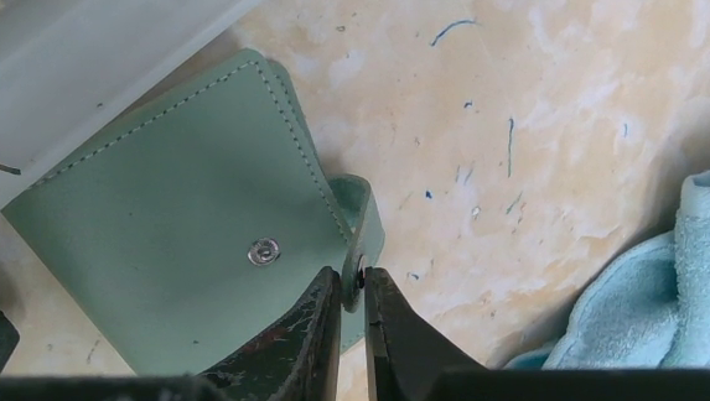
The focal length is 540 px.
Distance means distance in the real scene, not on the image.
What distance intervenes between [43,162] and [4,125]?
0.01 m

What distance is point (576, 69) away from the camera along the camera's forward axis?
0.681 ft

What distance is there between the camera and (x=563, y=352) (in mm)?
244

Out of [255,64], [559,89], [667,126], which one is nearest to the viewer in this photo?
[255,64]

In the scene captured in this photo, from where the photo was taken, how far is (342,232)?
0.543 feet

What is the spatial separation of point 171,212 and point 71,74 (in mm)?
52

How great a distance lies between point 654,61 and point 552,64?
60 millimetres

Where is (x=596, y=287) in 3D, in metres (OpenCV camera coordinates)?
(0.120, 0.043, 0.263)

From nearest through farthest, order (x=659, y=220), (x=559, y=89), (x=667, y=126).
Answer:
(x=559, y=89) → (x=667, y=126) → (x=659, y=220)

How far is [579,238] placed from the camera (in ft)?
0.81

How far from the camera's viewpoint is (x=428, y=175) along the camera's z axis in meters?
0.20

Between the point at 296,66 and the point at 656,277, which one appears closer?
the point at 296,66

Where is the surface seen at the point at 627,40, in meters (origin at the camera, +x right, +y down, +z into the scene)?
(0.111, -0.065, 0.214)

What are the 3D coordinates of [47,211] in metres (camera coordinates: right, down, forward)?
(-0.075, 0.003, 0.132)

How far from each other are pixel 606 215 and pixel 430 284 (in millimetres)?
99

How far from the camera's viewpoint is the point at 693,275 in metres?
0.25

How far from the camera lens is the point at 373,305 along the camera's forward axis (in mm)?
113

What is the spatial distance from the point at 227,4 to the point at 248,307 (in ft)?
0.29

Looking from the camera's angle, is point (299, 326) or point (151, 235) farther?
point (151, 235)

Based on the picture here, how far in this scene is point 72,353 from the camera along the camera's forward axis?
16.0cm

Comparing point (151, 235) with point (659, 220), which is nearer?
point (151, 235)

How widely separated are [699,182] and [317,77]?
19.9 cm

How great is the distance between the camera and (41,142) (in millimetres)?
104
